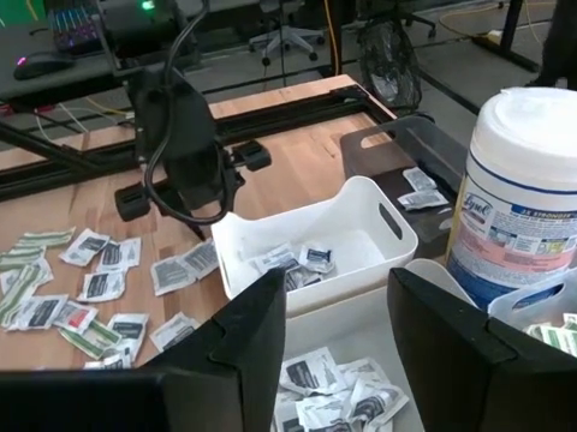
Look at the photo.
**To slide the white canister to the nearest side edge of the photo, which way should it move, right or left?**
Right.

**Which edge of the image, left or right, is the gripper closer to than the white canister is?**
Left.

